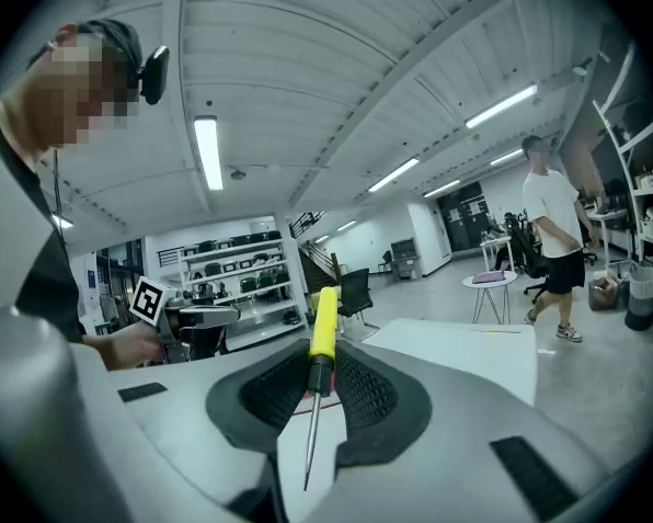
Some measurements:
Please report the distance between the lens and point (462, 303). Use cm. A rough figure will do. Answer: 228 centimetres
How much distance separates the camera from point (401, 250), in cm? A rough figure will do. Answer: 526 centimetres
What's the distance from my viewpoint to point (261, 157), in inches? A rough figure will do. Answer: 85 inches
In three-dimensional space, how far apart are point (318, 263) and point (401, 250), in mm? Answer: 2819 millimetres
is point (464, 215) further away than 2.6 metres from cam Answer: Yes
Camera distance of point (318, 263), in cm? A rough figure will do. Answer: 553 centimetres
